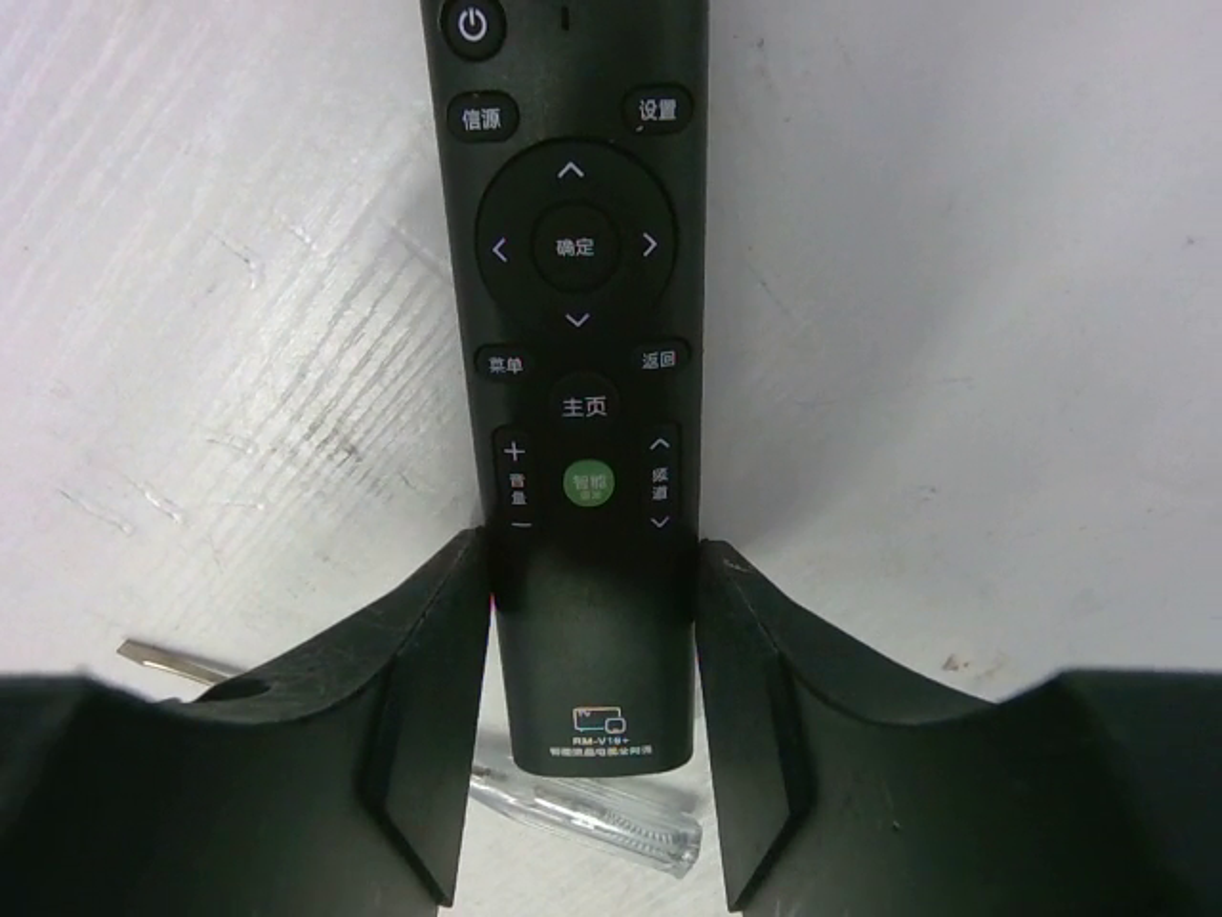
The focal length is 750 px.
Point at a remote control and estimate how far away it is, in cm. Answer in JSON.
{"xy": [569, 106], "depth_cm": 10.3}
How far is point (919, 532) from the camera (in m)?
0.15
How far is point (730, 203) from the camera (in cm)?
12.3
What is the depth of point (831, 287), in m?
0.13
